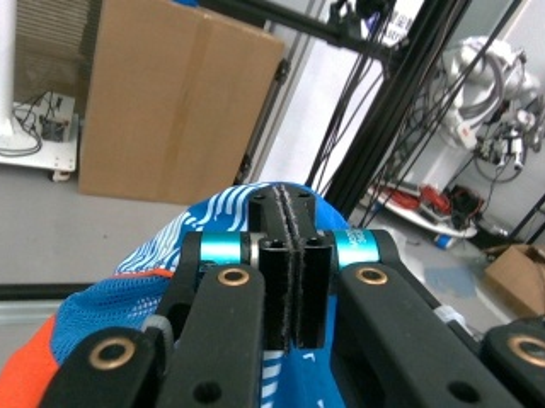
[INFO] the point at (527, 250) depth value: 240 centimetres
[INFO] the point at (435, 158) depth value: 273 centimetres
[INFO] the point at (411, 187) depth value: 276 centimetres
[INFO] the point at (394, 84) depth value: 107 centimetres
[INFO] the point at (433, 238) depth value: 274 centimetres
[INFO] the point at (29, 191) depth value: 151 centimetres
